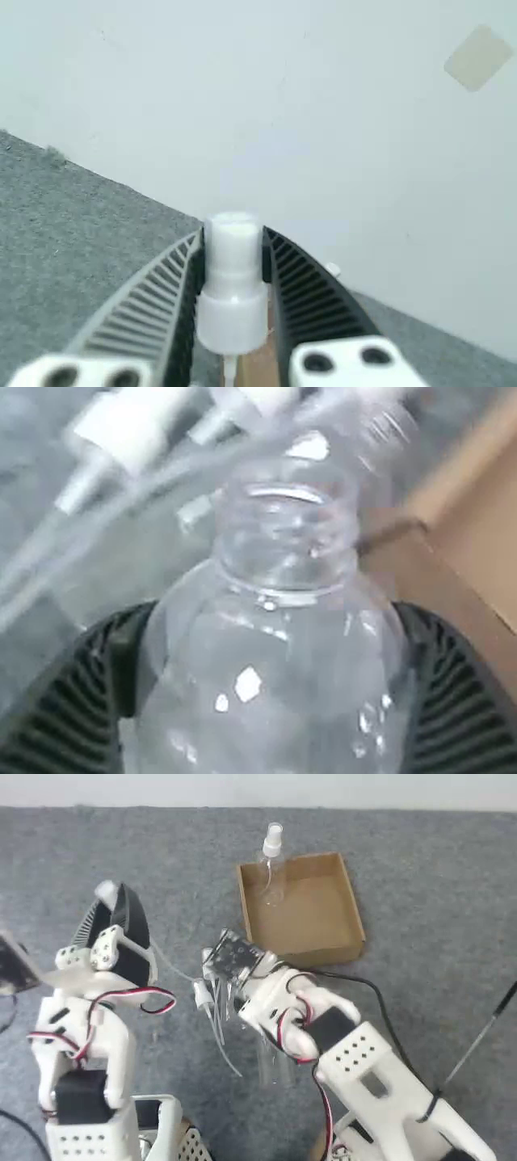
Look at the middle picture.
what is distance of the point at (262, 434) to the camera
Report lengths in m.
0.233

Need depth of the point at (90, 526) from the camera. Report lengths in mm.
222

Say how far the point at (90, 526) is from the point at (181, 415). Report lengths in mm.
45

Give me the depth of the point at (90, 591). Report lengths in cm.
21.9

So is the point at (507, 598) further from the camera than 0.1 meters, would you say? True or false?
True.

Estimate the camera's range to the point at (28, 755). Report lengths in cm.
9.6

